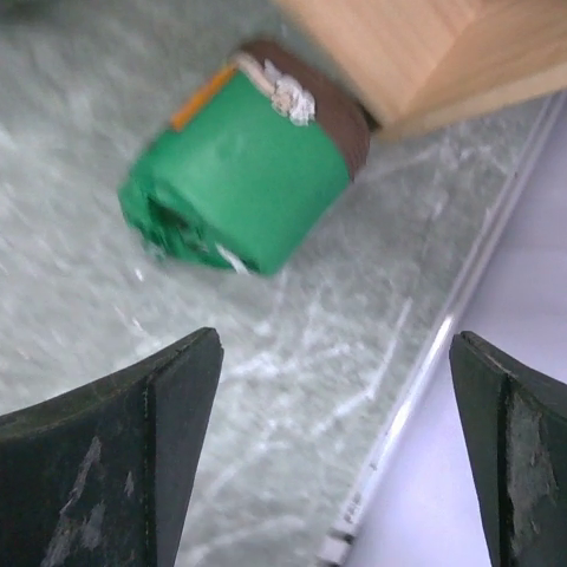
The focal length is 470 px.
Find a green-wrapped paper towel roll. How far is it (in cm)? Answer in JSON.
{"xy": [267, 144], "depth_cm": 26.9}
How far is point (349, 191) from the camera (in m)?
0.407
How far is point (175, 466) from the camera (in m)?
0.112
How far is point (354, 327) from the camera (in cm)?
42.1
